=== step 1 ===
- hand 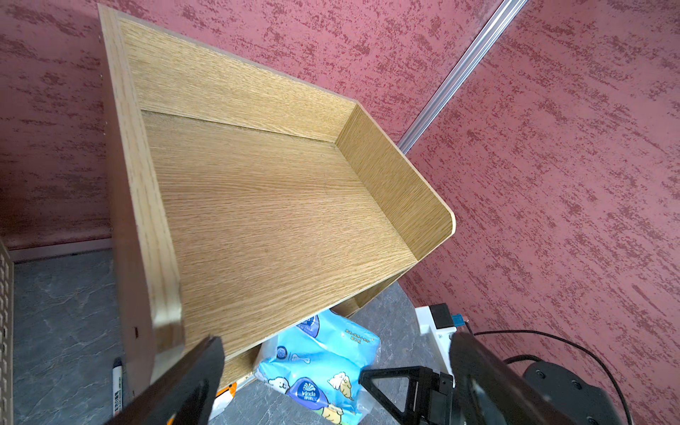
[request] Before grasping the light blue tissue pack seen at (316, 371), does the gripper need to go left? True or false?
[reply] True
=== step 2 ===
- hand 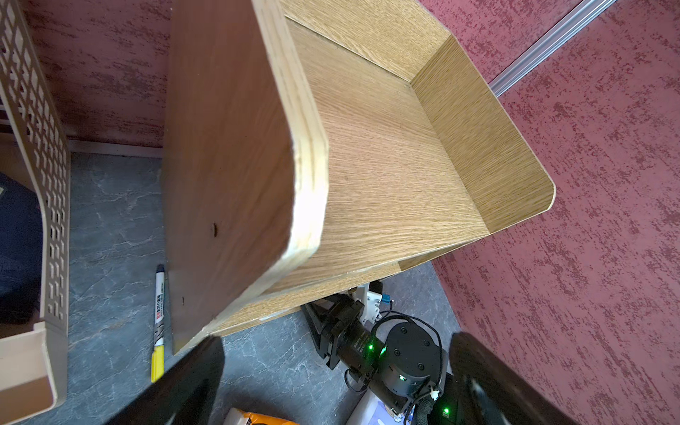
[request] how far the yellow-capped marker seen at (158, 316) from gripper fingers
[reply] About 0.35 meters
